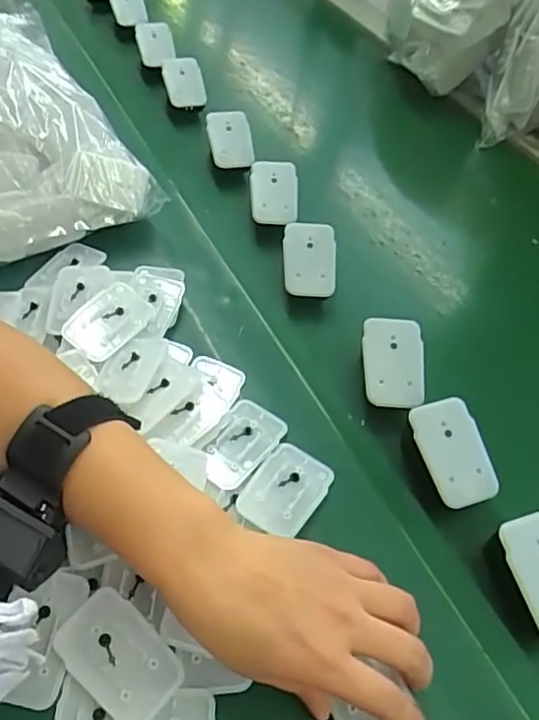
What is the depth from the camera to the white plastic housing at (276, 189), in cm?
55.6
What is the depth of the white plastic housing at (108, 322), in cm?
46.7
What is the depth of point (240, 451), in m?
0.399
